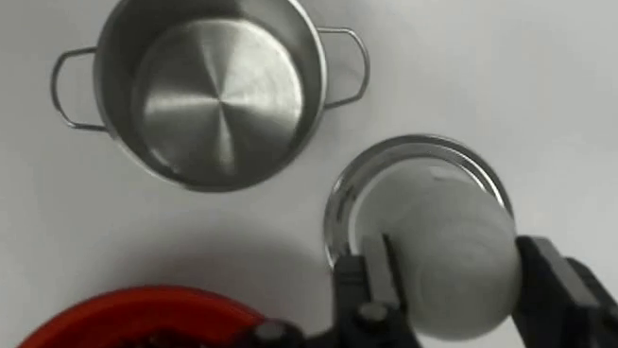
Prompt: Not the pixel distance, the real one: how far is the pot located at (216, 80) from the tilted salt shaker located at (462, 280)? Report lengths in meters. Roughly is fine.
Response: 0.22 meters

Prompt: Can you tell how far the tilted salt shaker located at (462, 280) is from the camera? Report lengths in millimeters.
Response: 154 millimeters

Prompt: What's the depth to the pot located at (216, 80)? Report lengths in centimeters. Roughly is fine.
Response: 35 centimeters

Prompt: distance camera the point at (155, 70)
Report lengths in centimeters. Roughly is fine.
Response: 35 centimeters

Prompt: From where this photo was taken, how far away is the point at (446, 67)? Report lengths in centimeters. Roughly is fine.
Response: 36 centimeters

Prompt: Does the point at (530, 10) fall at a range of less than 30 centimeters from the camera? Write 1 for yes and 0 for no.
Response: 0

